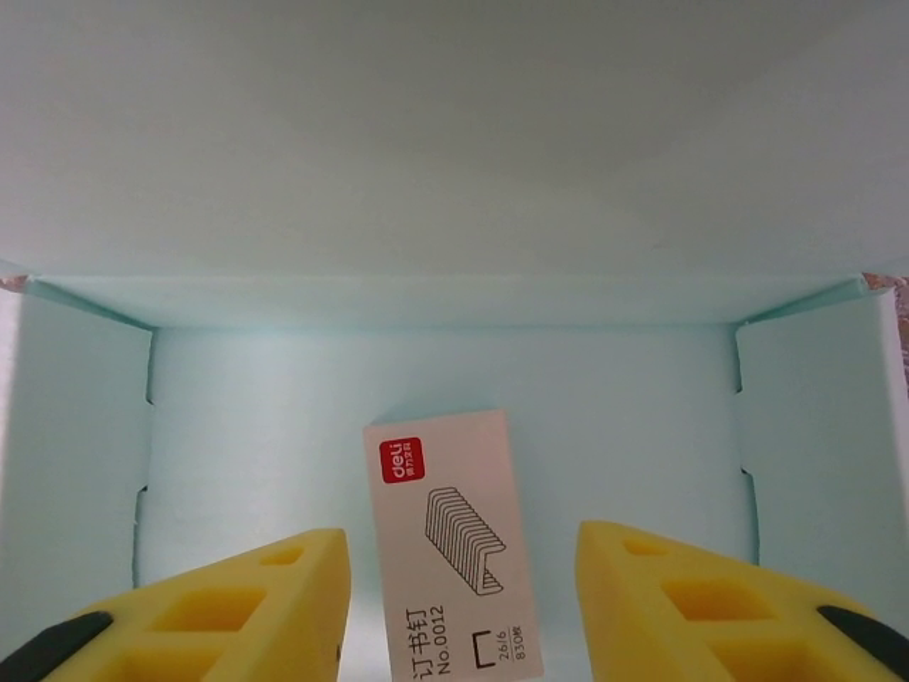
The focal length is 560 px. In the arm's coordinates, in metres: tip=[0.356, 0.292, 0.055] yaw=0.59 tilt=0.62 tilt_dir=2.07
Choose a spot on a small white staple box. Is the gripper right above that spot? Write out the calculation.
Small white staple box: pixel (446, 547)
Going straight down, the gripper lands at: (456, 533)
Offset right in the picture ≈ -0.002 m
Offset up in the picture ≈ -0.003 m
Picture right, in the arm's axes = (cos(yaw), sin(yaw)) = (cos(0.59), sin(0.59)) = (0.831, 0.556)
Picture up, in the arm's axes = (-sin(yaw), cos(yaw)) = (-0.556, 0.831)
Move = offset right · picture right + offset up · picture up = -0.002 · (0.831, 0.556) + (-0.003) · (-0.556, 0.831) = (0.000, -0.004) m
Target = tip + move = (0.356, 0.292) + (0.000, -0.004) = (0.356, 0.288) m
Distance to move = √(0.000² + (-0.004)²) = 0.004 m
Lined up (within 0.02 m)? 0.004 < 0.02, so yes
